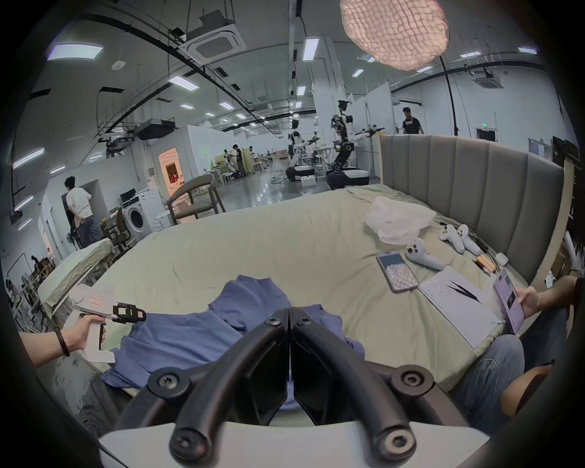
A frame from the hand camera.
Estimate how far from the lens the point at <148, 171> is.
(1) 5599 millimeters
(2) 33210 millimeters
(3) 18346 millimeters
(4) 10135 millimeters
1

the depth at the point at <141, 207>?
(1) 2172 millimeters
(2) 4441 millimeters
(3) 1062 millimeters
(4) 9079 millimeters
1

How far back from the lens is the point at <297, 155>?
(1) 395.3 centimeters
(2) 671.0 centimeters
1

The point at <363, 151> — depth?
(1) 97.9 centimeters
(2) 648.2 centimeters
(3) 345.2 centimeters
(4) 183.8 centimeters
3

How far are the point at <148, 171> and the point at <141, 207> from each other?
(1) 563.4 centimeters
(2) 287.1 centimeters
1

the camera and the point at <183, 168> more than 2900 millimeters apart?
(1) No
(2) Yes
2

